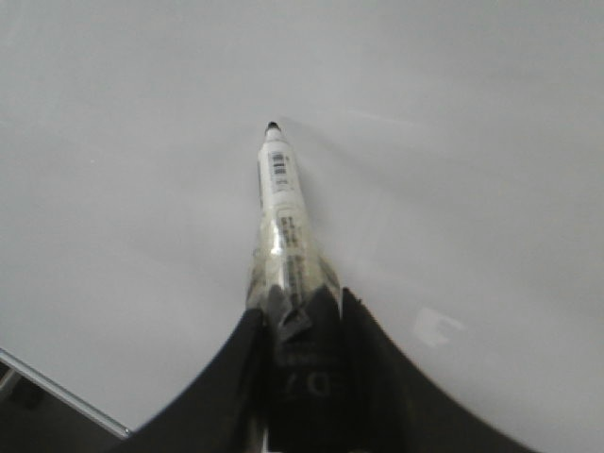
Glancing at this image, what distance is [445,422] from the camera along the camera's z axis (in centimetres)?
6.9

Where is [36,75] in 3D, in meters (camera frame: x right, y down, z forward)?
(-0.164, -0.086, 0.283)

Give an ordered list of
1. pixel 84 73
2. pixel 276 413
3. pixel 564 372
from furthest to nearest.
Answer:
1. pixel 84 73
2. pixel 564 372
3. pixel 276 413

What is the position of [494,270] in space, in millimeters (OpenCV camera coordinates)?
(83, 24, 204)

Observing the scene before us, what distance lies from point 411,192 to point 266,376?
5.83 inches

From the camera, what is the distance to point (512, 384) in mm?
209

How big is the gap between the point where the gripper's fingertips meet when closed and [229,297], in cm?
15.9

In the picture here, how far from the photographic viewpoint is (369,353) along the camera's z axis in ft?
0.286

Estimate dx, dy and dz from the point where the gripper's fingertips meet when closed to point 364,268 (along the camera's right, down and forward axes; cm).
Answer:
(2.8, -0.6, 10.7)

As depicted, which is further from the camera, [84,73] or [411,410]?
[84,73]

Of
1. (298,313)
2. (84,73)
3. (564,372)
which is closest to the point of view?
(298,313)

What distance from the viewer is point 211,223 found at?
25.7 centimetres

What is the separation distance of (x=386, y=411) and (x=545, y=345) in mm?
160

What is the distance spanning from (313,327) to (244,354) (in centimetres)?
2.0

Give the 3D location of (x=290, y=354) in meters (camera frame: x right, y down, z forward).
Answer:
(-0.003, 0.028, 0.093)

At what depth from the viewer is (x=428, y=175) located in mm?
211

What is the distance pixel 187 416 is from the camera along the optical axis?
72 millimetres

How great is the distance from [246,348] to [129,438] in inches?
1.09

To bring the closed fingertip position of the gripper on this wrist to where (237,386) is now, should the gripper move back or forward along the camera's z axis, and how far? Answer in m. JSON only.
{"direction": "back", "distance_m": 0.039}

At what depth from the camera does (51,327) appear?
370 mm

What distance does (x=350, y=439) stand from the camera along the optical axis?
0.063 m

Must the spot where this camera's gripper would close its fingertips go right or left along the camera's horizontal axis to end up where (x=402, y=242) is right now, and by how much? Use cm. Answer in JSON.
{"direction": "right", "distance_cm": 4.5}

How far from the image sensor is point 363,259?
0.734ft

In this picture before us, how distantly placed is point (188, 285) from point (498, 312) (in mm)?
174

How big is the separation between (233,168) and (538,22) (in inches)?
6.20

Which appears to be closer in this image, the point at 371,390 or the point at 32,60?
the point at 371,390

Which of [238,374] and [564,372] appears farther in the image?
[564,372]
